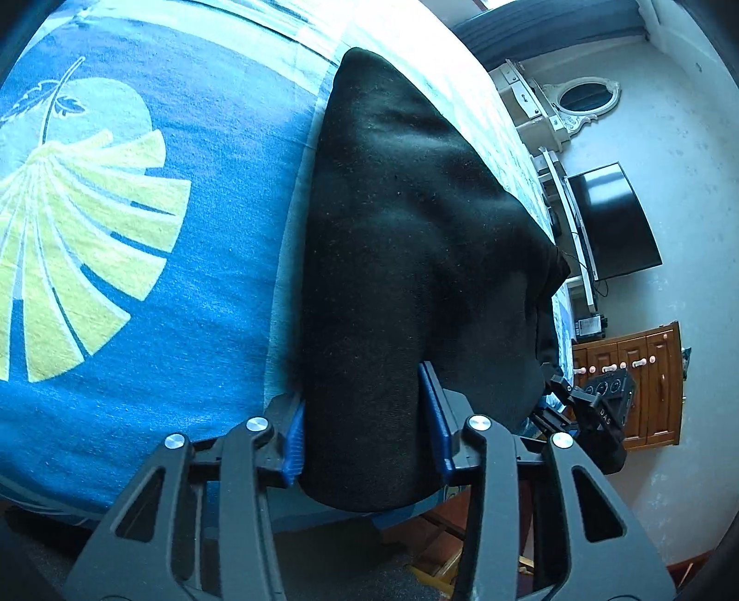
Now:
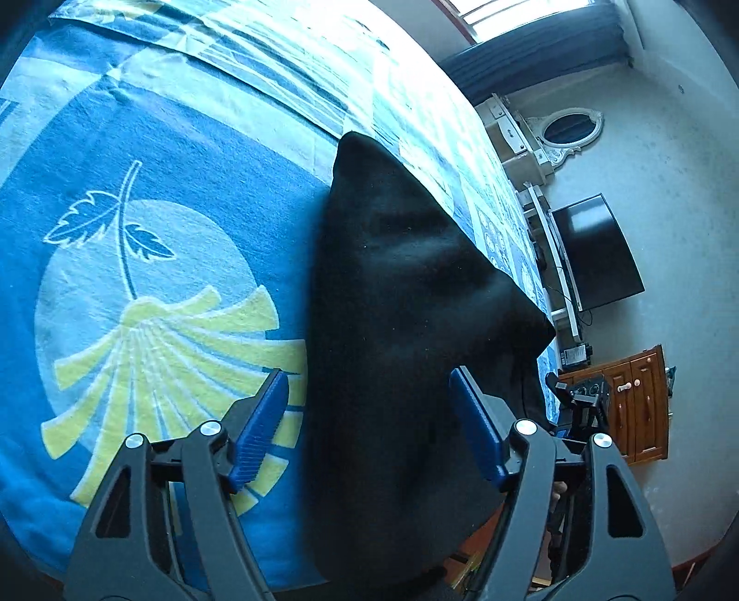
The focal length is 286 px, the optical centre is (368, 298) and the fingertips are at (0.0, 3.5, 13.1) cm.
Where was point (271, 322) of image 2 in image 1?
[156, 161]
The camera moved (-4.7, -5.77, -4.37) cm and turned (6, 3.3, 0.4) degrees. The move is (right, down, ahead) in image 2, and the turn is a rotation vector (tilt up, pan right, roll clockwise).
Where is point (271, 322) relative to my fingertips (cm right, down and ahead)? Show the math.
Match in image 1: (156, 161)
Lens distortion: too large to triangulate
Estimated depth ≈ 12.5 cm
Right of the camera ≈ -4.4 cm
Down from the camera ≈ 1.1 cm
From the fingertips = (right, down, depth) - fingertips = (-4.4, 1.1, 12.5) - (0.0, 3.5, 13.1) = (-4.4, -2.4, -0.6) cm
Between the fingers? no
